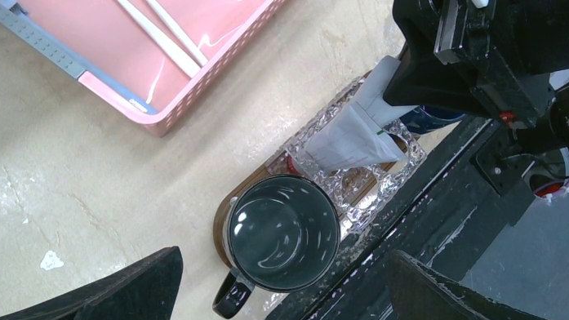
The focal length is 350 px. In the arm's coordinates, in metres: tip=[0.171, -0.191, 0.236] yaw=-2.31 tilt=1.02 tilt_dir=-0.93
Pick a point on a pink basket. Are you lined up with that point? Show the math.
Pink basket: at (91, 28)
Going straight down, the gripper lands at: (227, 252)
Error right in the picture ≈ -0.143 m
Error up in the picture ≈ 0.218 m
Picture right, in the arm's axes = (cos(yaw), sin(yaw)) = (cos(-2.31), sin(-2.31)) = (-0.674, -0.739)
Picture up, in the arm's axes = (-sin(yaw), cos(yaw)) = (0.739, -0.674)
Move = error right * picture right + error up * picture up = -0.143 * (-0.674, -0.739) + 0.218 * (0.739, -0.674) = (0.257, -0.041) m
Goal = tip + move = (0.171, -0.191) + (0.257, -0.041) = (0.428, -0.232) m
Length of the move = sqrt(0.257^2 + (-0.041)^2) = 0.260 m
Lined up (within 0.02 m)? 0.260 >= 0.02, so no
